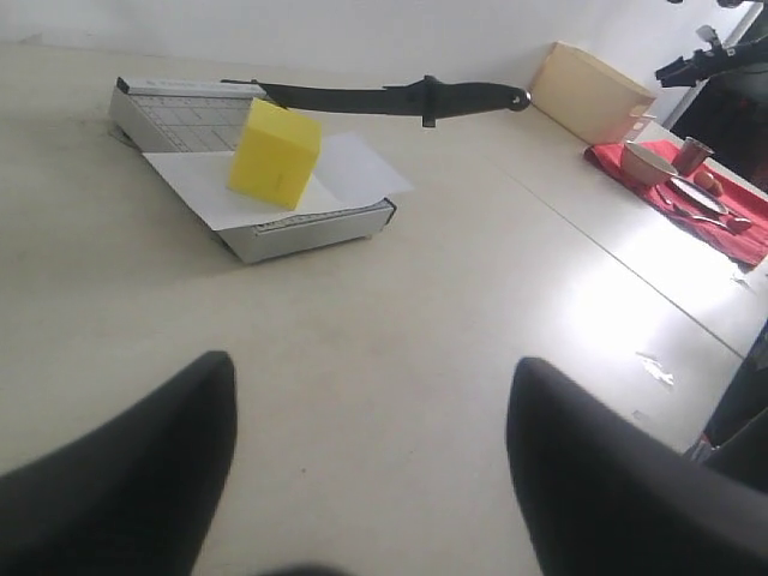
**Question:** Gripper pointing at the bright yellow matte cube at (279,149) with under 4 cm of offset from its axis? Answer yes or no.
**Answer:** No.

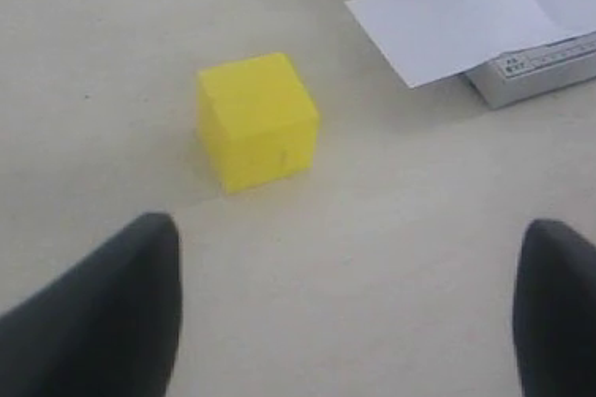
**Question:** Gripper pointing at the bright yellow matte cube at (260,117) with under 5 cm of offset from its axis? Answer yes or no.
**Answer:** No.

